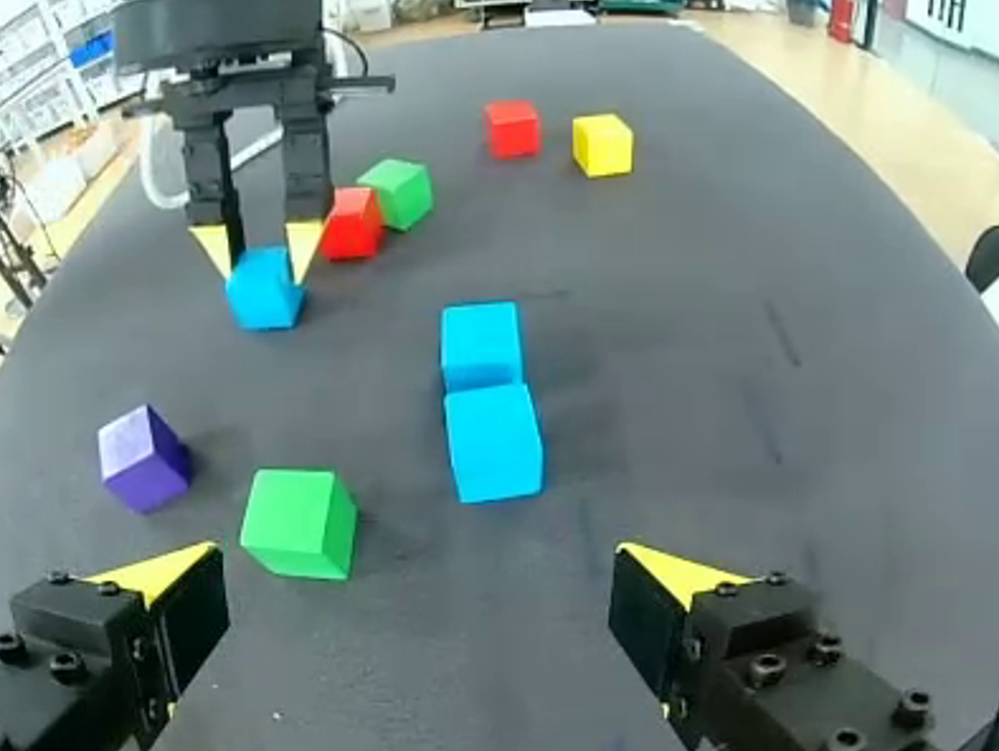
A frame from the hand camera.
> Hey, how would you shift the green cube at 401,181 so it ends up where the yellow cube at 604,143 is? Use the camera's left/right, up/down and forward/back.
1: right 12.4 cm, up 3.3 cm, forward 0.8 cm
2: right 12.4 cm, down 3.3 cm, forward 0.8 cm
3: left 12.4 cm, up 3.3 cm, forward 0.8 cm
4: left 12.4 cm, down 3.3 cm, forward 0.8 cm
1
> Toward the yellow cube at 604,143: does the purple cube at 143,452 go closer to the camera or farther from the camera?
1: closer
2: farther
2
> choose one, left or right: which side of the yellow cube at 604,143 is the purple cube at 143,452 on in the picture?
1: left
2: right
1
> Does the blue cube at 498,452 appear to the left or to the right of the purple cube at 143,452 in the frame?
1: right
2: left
1
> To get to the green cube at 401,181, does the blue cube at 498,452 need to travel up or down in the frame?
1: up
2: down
1
